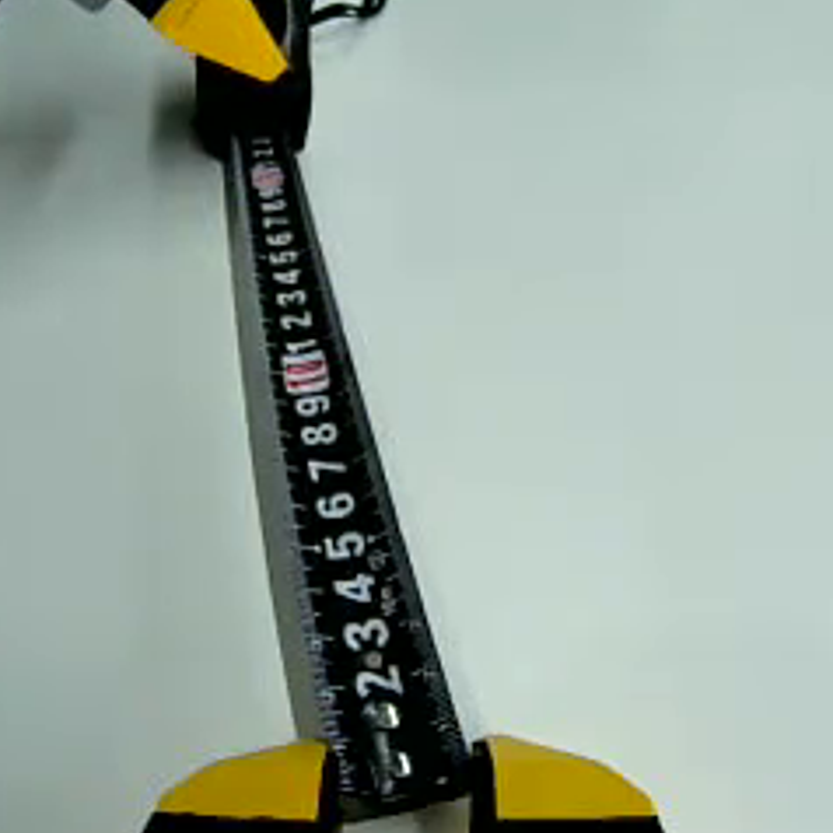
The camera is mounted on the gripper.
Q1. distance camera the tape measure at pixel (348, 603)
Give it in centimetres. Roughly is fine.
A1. ~13 centimetres

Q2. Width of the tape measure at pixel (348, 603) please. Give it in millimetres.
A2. ~26 millimetres

